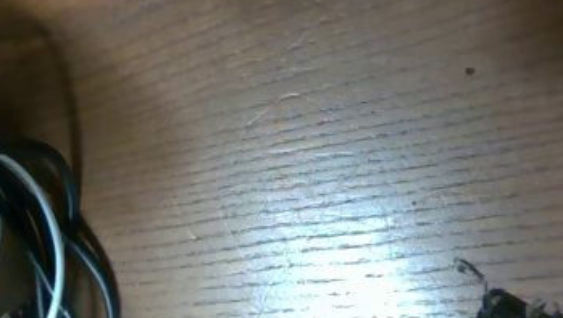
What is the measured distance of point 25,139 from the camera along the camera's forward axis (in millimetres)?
195

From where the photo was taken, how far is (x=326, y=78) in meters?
0.162

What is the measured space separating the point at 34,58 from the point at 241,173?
0.289 feet

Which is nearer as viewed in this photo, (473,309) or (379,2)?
(379,2)

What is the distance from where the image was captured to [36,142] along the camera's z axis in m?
0.194

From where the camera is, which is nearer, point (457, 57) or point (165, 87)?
point (457, 57)

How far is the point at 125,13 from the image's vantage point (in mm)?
170

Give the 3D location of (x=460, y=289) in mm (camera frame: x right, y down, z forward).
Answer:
(55, 41, 172)

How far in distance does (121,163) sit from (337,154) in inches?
3.10

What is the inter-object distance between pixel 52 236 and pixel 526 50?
0.557 ft

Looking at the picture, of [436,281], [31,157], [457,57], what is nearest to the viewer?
[457,57]

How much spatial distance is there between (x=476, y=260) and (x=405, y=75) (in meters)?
0.061

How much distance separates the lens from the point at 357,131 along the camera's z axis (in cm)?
16.4

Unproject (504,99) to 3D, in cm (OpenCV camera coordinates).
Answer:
(6.0, -1.6, 15.2)

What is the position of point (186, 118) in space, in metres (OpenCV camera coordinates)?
(-0.033, -0.014, 0.176)

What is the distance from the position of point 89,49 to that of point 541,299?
0.166 metres

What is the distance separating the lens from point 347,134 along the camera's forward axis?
165mm

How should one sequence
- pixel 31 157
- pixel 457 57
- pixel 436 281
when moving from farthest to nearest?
1. pixel 31 157
2. pixel 436 281
3. pixel 457 57

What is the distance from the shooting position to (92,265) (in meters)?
0.204

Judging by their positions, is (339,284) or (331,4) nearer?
(331,4)

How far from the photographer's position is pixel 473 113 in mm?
155

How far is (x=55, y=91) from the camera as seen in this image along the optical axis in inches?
7.31

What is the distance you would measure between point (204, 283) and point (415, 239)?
7.8cm
